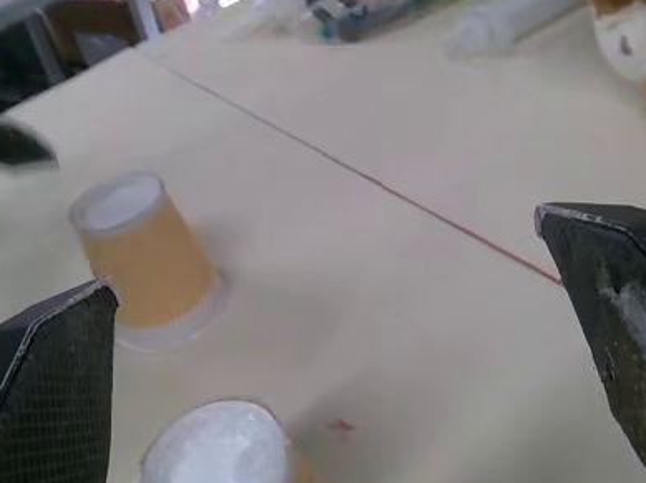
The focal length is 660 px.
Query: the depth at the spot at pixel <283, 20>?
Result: 0.625m.
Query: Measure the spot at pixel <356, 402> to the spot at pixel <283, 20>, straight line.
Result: 0.444m.
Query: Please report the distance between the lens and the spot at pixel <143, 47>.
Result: 0.717m.
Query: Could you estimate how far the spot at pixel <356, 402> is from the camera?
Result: 0.287m.
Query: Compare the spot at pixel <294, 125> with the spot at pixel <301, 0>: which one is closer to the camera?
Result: The spot at pixel <294, 125>.
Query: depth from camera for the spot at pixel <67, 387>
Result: 0.078m.
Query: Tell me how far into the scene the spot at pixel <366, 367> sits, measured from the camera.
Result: 0.303m.
